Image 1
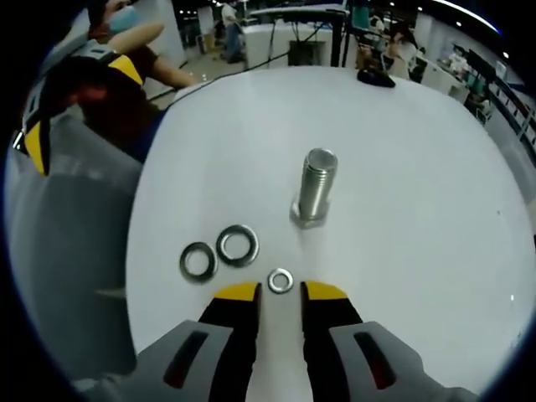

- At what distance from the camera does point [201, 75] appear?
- Roughly 2.474 m.
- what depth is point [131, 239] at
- Estimated at 0.147 m.
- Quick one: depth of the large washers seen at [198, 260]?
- Close to 0.135 m.
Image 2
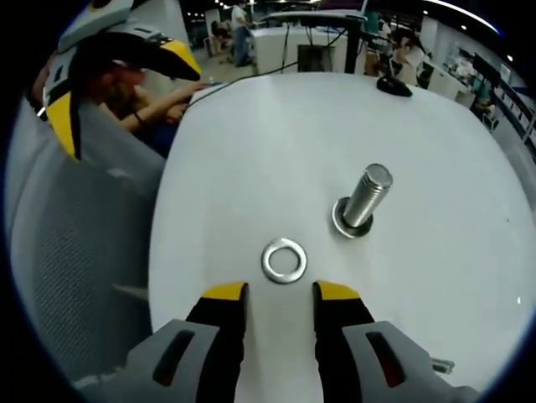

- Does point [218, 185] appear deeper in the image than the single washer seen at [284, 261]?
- Yes
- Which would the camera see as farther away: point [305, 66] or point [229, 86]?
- I'd go with point [305, 66].
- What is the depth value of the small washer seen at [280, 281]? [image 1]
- Roughly 0.126 m from the viewpoint.
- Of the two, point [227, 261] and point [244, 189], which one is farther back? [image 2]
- Point [244, 189] is deeper.
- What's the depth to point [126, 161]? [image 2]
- It's about 0.163 m away.
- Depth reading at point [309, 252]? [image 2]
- Roughly 0.136 m from the viewpoint.
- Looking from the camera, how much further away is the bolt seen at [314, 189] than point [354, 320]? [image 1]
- Something like 0.043 m.
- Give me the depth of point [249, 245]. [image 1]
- About 0.139 m from the camera.
